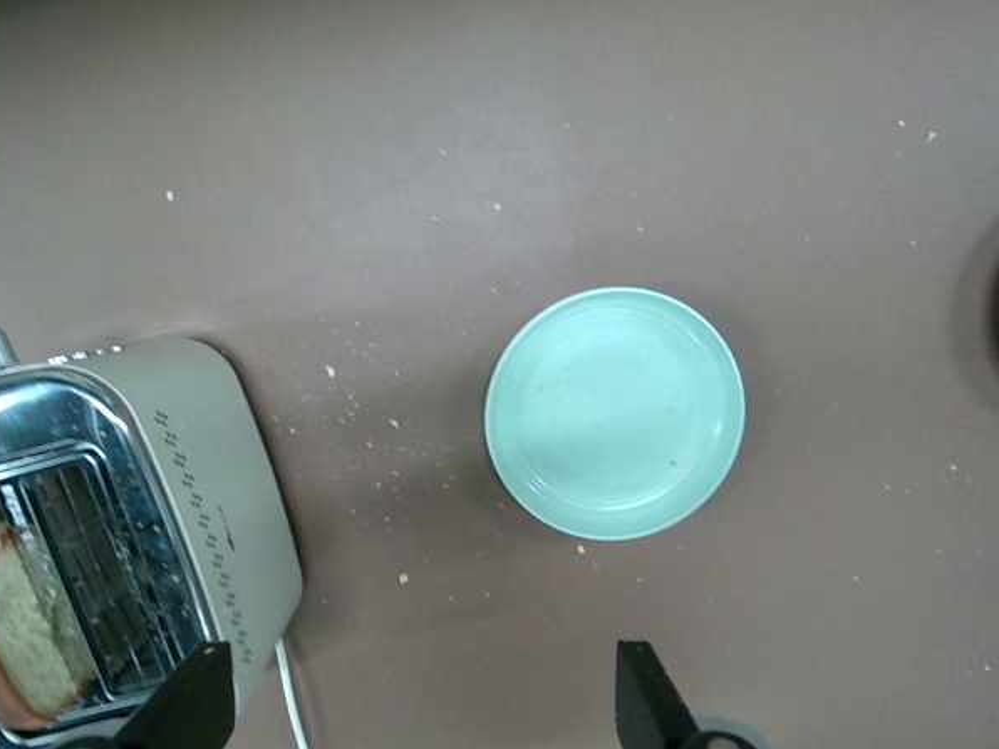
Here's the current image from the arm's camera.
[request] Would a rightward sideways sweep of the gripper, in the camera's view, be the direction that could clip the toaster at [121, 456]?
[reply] no
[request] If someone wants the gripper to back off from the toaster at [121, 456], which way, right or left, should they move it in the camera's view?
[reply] right
